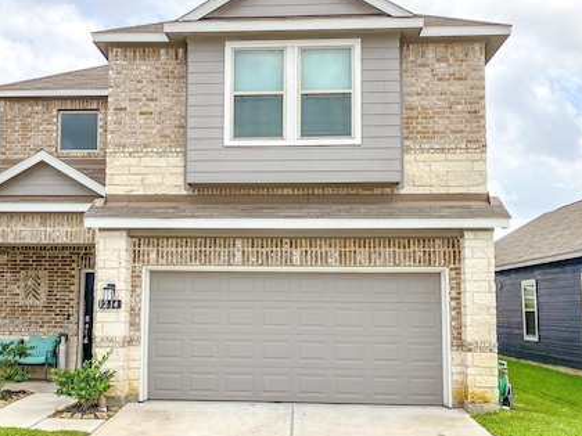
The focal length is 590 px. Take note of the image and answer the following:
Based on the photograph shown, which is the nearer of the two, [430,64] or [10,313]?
[430,64]

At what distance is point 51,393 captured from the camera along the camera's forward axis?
9.91 metres

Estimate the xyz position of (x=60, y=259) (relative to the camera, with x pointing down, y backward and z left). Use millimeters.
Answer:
(833, -11413, 4642)

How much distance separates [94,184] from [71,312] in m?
3.14

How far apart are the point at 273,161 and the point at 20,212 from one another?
445 centimetres

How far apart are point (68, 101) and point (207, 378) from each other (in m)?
6.46

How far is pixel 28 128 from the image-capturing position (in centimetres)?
1174

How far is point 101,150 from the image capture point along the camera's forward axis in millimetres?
11542

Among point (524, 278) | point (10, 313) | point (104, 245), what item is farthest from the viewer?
point (524, 278)

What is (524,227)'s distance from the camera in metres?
22.5

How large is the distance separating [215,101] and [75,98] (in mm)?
4186

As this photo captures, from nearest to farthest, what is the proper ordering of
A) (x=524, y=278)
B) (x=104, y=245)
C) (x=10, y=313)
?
(x=104, y=245), (x=10, y=313), (x=524, y=278)

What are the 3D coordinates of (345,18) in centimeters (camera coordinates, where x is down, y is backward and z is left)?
(-303, -910, -82)

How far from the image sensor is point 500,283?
19.7 meters

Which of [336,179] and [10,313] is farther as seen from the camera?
[10,313]

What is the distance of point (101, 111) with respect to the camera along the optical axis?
11.7 metres

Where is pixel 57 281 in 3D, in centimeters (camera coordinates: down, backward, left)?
(128, -1142, 471)

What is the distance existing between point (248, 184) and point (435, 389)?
4.24 meters

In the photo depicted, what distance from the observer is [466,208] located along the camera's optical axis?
9039 mm

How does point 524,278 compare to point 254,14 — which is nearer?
point 254,14

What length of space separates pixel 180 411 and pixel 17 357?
3.89 metres

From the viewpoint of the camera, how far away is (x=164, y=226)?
873 centimetres

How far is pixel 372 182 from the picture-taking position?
9041 mm
